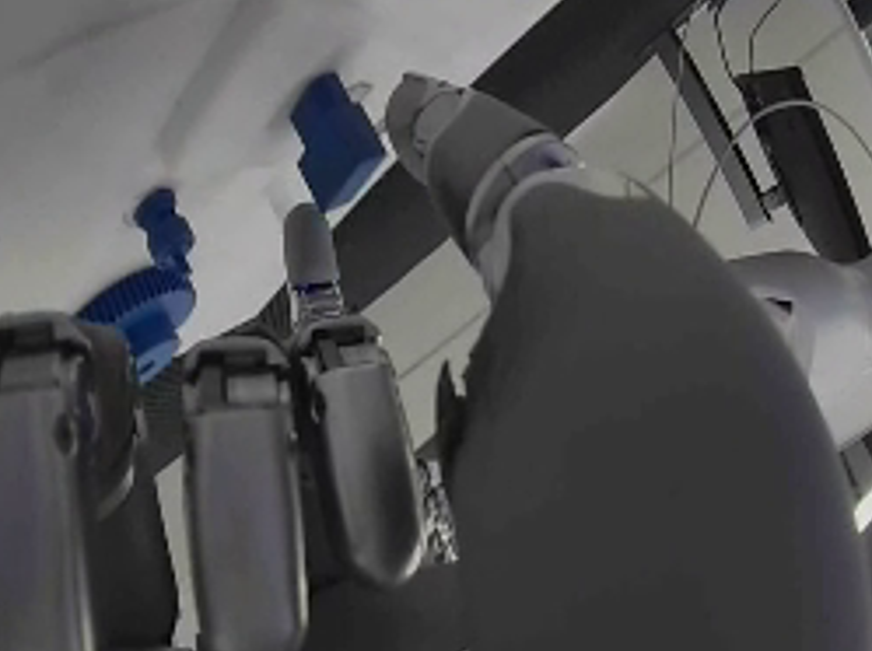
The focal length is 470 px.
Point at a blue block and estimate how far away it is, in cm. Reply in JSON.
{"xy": [337, 138], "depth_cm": 12.4}
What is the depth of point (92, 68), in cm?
7.4
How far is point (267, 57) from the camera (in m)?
0.107
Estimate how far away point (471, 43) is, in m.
0.192
